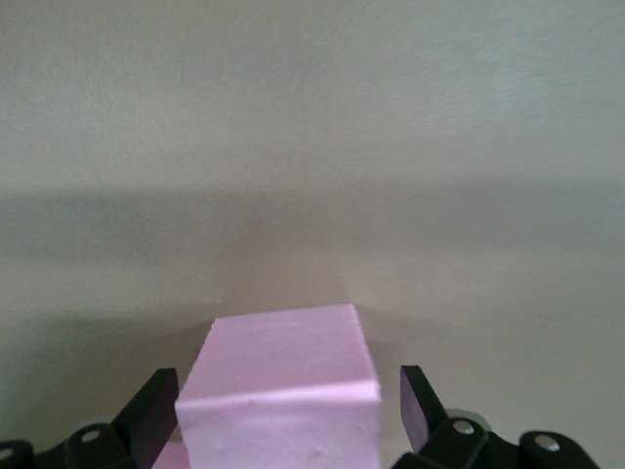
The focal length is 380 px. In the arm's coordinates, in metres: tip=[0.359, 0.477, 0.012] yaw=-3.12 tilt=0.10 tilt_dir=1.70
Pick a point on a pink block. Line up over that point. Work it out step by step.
Pink block: pixel (280, 392)
Going straight down, the gripper lands at: (290, 373)
Offset right in the picture ≈ -0.001 m
Offset up in the picture ≈ 0.022 m, ignoring height (the point only appears below the landing spot because of the viewpoint)
Picture right, in the arm's axes = (cos(yaw), sin(yaw)) = (cos(-3.12), sin(-3.12)) = (-1.000, -0.022)
Picture up, in the arm's axes = (-sin(yaw), cos(yaw)) = (0.022, -1.000)
Move = offset right × picture right + offset up × picture up = -0.001 × (-1.000, -0.022) + 0.022 × (0.022, -1.000) = (0.001, -0.022) m
Target = tip + move = (0.359, 0.477) + (0.001, -0.022) = (0.360, 0.455) m
Length of the move = √(0.001² + (-0.022)²) = 0.022 m
Lined up before moving (within 0.02 m)? 0.022 ≥ 0.02, so no
